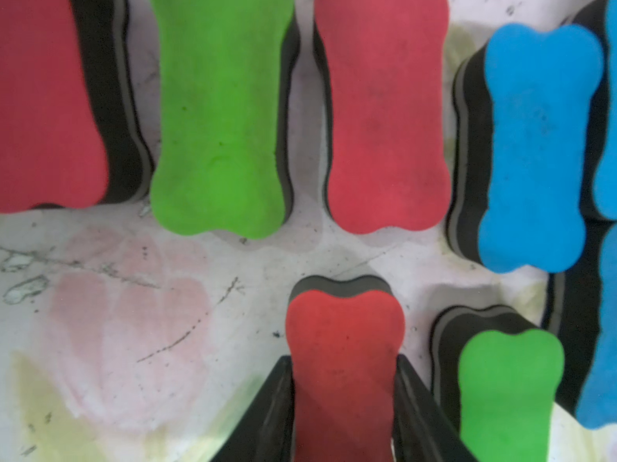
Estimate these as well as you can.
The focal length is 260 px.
Left or right: which way must the jaws travel to line up with the green eraser at pixel (508, 391)?
Answer:
right
For the TCP to reach the red eraser at pixel (343, 339), what translation is needed in the TCP frame?
Answer:
right: 0.000m; up: 0.021m; back: 0.005m
